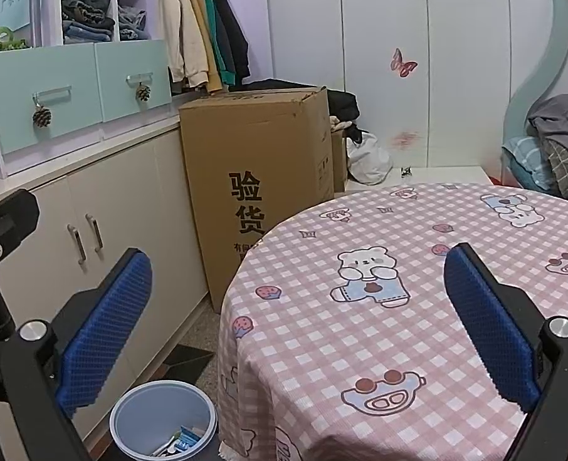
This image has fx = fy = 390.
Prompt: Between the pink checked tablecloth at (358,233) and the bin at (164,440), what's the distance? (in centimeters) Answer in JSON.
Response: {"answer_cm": 78.9}

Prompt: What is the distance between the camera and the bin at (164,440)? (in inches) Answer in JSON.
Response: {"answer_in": 35.3}

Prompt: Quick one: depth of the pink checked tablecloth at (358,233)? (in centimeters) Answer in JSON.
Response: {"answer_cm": 55.6}

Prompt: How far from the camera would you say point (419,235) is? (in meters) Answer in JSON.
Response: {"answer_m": 0.526}

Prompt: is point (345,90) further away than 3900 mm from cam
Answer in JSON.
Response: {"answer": false}

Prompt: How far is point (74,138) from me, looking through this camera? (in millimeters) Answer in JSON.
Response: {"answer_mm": 927}

